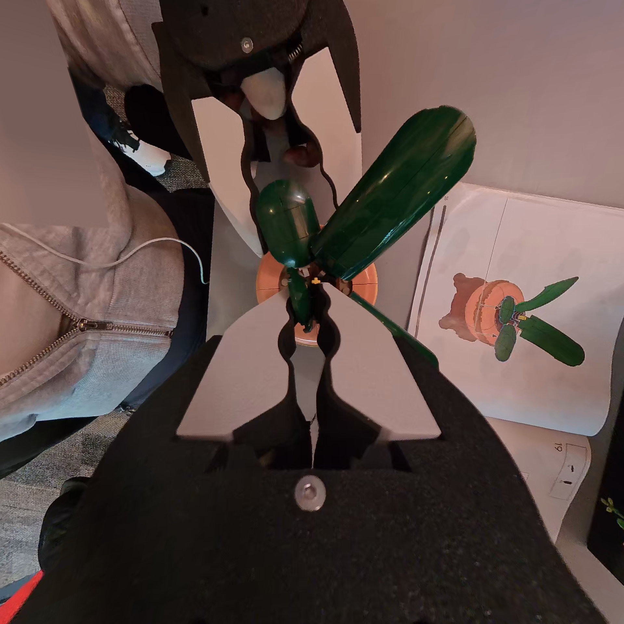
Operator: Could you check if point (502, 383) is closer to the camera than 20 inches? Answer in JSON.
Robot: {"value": true}
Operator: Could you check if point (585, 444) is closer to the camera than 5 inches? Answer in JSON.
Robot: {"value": false}
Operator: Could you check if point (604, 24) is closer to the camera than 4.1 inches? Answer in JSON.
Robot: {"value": false}
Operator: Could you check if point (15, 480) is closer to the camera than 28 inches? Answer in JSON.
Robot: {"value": false}
